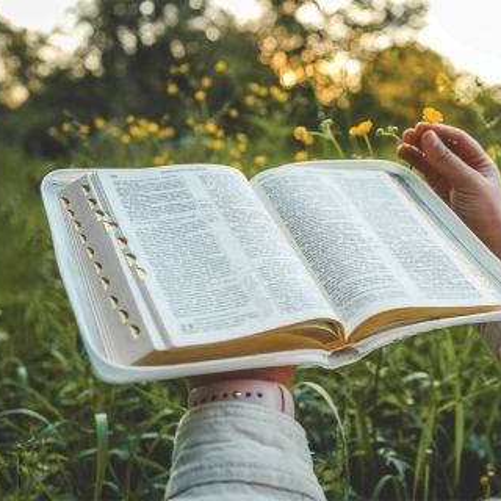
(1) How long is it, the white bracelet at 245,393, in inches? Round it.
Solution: 2 inches
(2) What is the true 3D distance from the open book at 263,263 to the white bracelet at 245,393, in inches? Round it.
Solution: 4 inches
